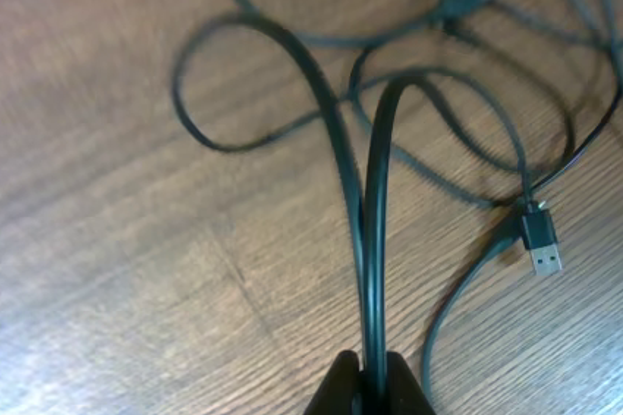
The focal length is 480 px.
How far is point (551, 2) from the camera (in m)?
0.273
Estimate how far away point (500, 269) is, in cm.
23.7
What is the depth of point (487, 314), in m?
0.232
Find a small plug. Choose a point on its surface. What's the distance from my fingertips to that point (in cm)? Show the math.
Where the fingertips would meet: at (371, 372), depth ≈ 9.5 cm
Small plug: at (538, 230), depth ≈ 23.2 cm
Ahead = object depth - fingertip depth = 23.2 - 9.5 = 13.7 cm
Right of the fingertips ≈ 8.2 cm
Down from the fingertips ≈ -1.9 cm
Total distance = √(ahead² + right² + down²) = √(13.7² + 8.2² + (-1.9)²) = 16.1 cm
